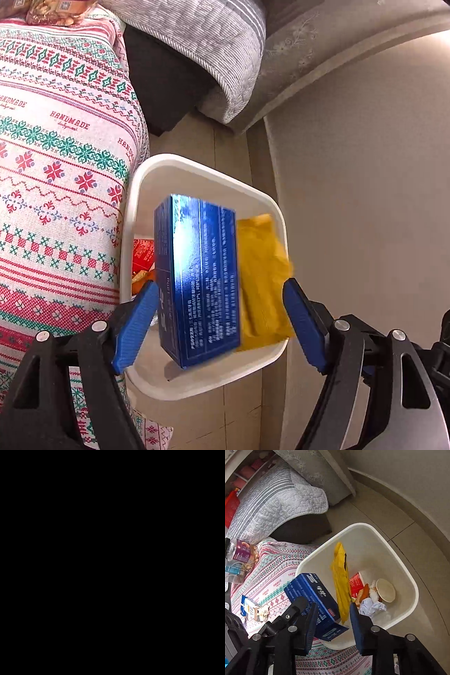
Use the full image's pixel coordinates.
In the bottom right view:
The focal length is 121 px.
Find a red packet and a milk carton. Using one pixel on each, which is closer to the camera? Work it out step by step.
Red packet: pixel (356, 583), depth: about 43.1 cm
Milk carton: pixel (253, 608), depth: about 32.2 cm
Compare the depths: 32.2 < 43.1
Closer to the camera: milk carton
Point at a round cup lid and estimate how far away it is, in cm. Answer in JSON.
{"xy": [386, 590], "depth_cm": 36.4}
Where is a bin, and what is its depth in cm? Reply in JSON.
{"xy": [406, 613], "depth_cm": 17.6}
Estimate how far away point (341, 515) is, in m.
0.597
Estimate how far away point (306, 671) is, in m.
0.237
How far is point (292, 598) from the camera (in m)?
0.193
